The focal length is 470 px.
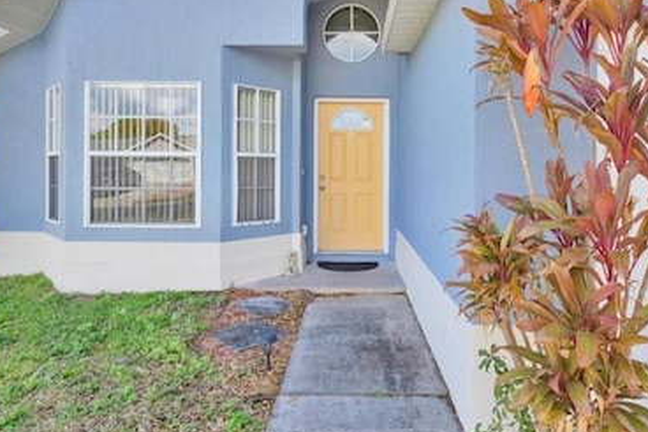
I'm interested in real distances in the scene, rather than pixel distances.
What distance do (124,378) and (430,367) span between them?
2.48 meters

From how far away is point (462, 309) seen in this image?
2677 mm

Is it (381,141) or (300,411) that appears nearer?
(300,411)

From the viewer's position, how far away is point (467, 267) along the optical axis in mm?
2564

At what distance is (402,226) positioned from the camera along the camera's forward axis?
6724 millimetres

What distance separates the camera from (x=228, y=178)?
20.8 feet

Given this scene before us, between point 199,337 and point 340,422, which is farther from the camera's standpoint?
point 199,337

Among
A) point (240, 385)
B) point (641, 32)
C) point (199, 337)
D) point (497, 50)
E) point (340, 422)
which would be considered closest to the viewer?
point (641, 32)

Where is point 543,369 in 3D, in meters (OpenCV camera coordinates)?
(1.02, 0.70, 2.22)

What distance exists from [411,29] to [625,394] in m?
4.16

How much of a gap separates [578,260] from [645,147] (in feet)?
2.31

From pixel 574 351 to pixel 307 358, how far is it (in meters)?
2.66

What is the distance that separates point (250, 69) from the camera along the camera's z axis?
639 centimetres

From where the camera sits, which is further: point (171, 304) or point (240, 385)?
point (171, 304)

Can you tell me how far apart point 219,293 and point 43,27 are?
15.7 feet

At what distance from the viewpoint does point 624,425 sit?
2024mm

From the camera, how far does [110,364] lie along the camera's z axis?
14.1ft

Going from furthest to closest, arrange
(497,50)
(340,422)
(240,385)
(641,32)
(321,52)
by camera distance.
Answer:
1. (321,52)
2. (240,385)
3. (340,422)
4. (497,50)
5. (641,32)

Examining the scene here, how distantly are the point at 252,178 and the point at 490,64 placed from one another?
4643 millimetres

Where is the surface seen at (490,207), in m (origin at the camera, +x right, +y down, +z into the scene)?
(1.07, -0.07, 2.96)

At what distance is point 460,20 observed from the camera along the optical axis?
324cm

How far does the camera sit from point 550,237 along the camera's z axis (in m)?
2.55

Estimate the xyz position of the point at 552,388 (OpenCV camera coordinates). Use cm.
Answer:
(99, 74, 208)
